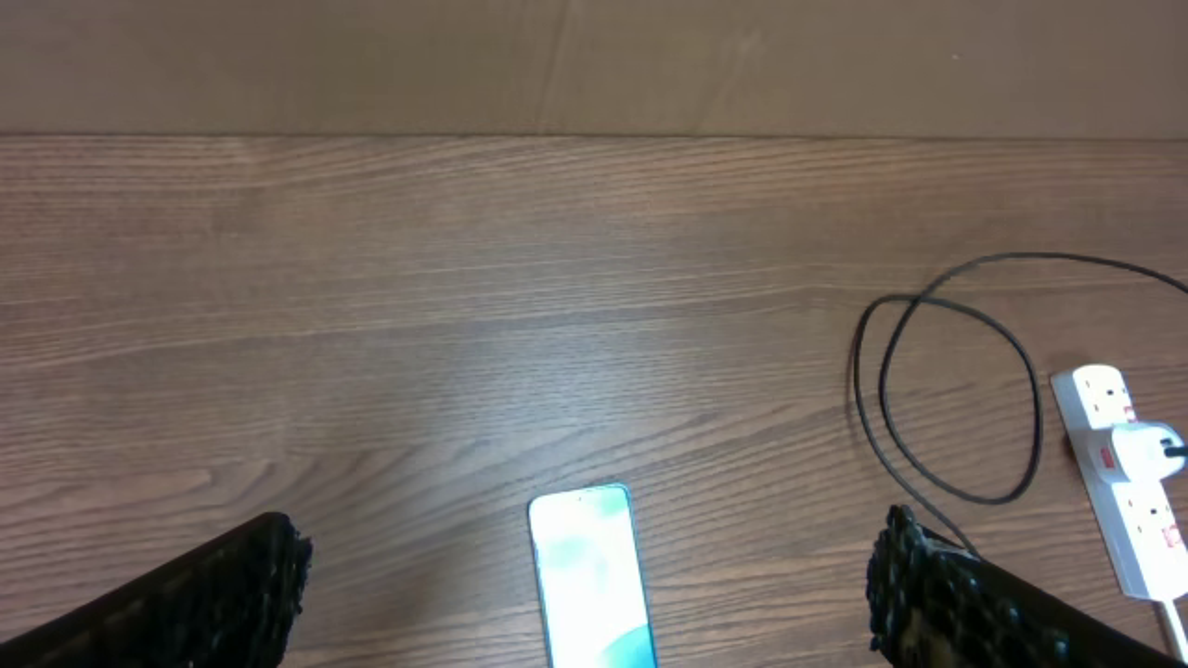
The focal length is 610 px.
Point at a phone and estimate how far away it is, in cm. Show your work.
Location: (580, 520)
Edges: (541, 591), (640, 574)
Apparent size = sqrt((640 - 541)^2 + (591 - 574)^2) = 100 px
Actual size: about 7.3 cm
Depth = focal length * actual size / apparent size = 610 * 7.3 / 100 = 44.5 cm
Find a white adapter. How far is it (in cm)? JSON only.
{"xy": [1120, 444], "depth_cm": 51.5}
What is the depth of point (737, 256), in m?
0.541
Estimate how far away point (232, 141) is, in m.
0.468
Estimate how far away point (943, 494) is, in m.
0.524
